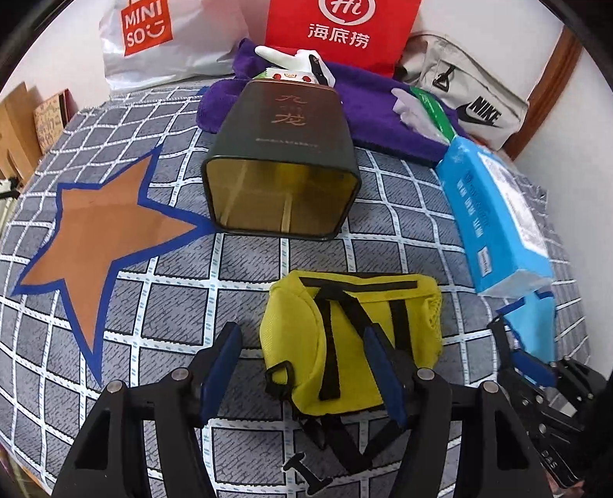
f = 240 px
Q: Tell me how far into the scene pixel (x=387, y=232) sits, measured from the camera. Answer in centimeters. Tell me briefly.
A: Measured from the camera, pixel (x=387, y=232) is 17.3cm away.
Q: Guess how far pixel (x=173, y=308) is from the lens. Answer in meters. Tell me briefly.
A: Pixel (x=173, y=308) lies at roughly 0.115m from the camera.
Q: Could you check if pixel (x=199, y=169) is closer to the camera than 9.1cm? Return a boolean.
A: False
